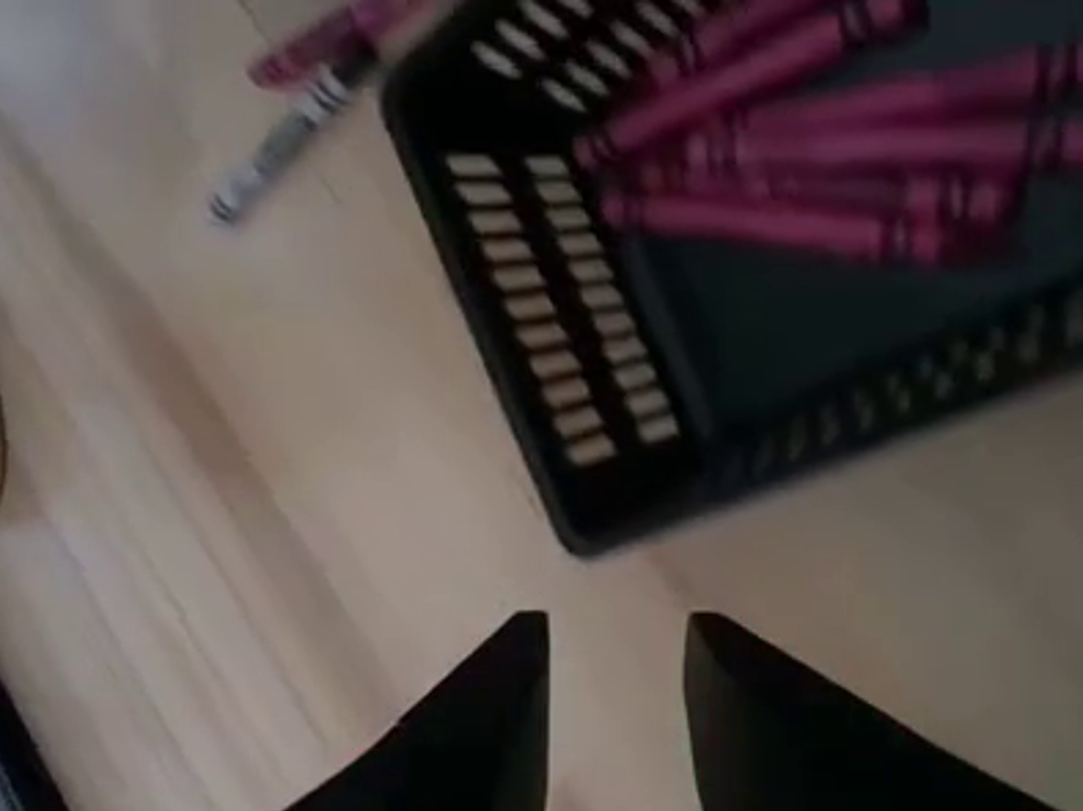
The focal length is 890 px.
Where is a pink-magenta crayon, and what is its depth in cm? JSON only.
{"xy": [858, 235], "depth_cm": 18.5}
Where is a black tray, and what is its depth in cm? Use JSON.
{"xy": [707, 361], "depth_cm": 21.5}
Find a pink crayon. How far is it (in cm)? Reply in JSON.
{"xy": [1007, 149], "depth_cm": 16.6}
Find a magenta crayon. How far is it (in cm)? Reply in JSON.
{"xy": [1029, 81], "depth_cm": 16.2}
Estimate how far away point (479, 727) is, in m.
0.074
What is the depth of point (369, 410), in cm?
28.6
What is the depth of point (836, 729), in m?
0.074
